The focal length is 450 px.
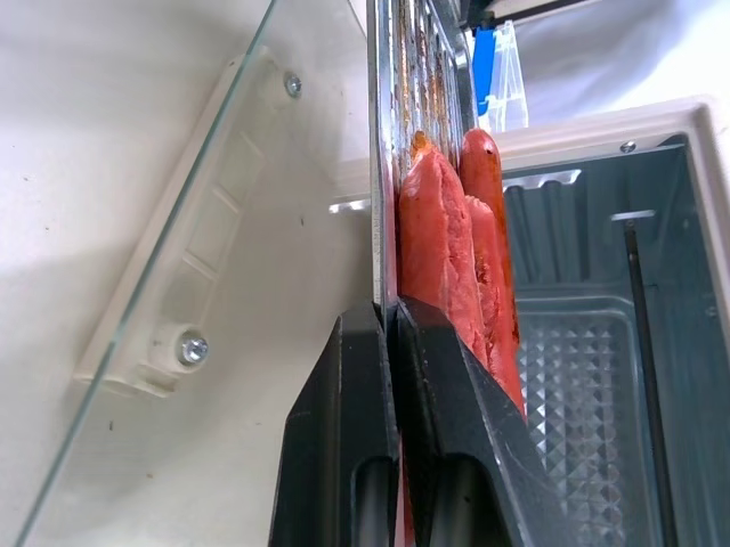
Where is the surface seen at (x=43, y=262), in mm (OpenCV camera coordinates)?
(-96, -3, 135)

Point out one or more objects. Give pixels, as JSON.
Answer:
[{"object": "lowered door", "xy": [171, 285]}]

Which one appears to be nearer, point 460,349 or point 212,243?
point 460,349

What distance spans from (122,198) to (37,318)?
0.050 meters

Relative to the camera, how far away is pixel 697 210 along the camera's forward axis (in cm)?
21.5

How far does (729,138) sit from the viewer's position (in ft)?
0.689

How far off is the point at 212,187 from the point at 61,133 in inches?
2.45

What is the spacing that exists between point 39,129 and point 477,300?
5.51 inches

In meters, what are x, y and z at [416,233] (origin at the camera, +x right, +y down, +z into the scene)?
(0.013, -0.009, 0.105)

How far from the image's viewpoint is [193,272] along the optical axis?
0.598 ft

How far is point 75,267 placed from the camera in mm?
143

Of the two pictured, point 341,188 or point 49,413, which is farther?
point 341,188

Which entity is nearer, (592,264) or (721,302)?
(721,302)

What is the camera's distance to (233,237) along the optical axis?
20.6 cm

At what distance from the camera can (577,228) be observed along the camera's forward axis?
31.1 centimetres

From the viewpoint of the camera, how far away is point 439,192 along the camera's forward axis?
10.6cm

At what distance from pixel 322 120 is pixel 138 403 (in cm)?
20.0

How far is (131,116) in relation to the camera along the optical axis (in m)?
0.166
